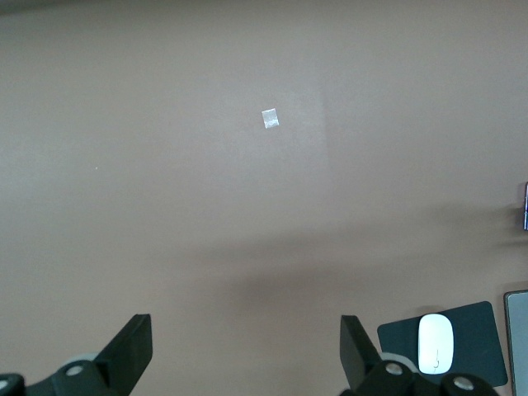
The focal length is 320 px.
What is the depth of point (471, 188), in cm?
54.4
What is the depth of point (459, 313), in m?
0.561
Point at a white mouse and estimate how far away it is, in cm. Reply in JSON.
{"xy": [436, 343], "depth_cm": 55.2}
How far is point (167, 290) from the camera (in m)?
0.590
